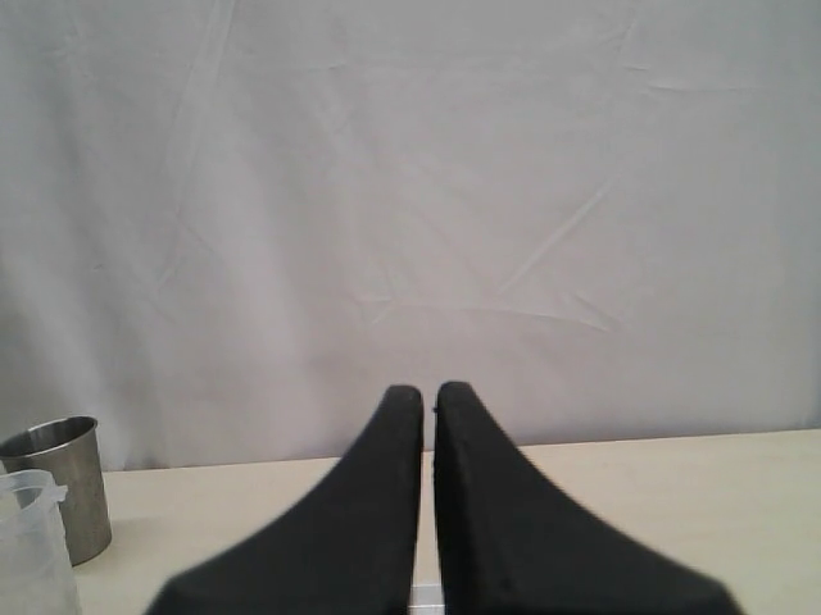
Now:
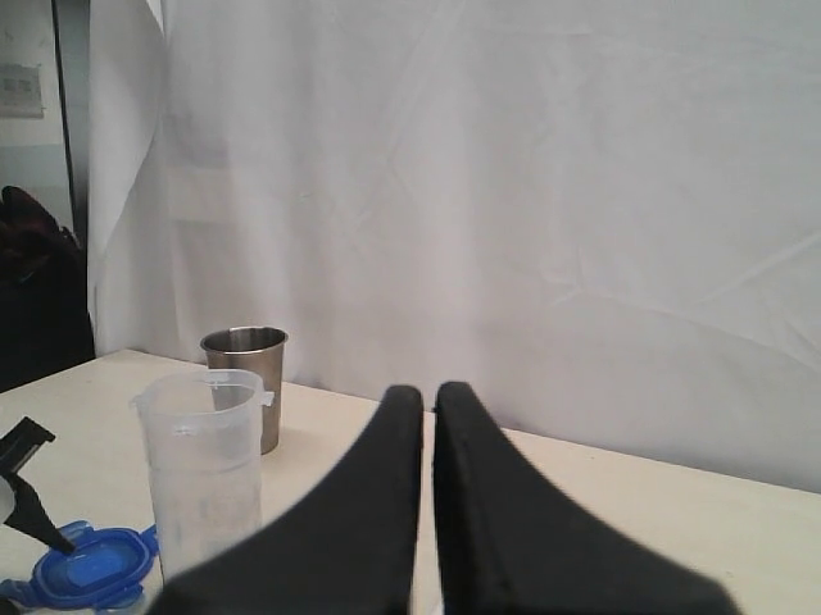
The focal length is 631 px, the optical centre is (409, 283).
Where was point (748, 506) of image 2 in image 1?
[578, 466]
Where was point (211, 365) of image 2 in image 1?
[9, 475]
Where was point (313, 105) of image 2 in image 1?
[83, 172]
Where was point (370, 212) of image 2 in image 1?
[170, 271]
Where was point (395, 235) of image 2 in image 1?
[203, 289]
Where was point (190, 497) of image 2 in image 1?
out of view
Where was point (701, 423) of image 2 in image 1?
[526, 401]
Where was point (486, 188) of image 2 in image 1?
[285, 225]
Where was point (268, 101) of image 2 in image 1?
[31, 176]
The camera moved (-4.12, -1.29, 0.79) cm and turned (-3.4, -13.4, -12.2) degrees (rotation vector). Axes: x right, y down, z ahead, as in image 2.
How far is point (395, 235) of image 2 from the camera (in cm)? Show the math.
Same point in image 1: (203, 289)
Lens distortion: small
Corrected for the turn = (203, 289) rotated by (3.4, 13.4, 12.2) degrees = (363, 226)
Disparity in x = 363 - 395 = -32 px
Pixels from centre = 363 - 409 = -46 px
Depth = (focal length × move right - pixels from centre × move ahead) / disparity = (631 × (-4.12) - (-46) × 0.79) / (-32) = (-2599.72 - (-36.34)) / (-32) = -2563.38 / (-32) = 80.1 cm
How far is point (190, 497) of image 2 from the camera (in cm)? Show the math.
Same point in image 1: out of view, so can't triangulate
Estimated depth ≈ 41.0 cm
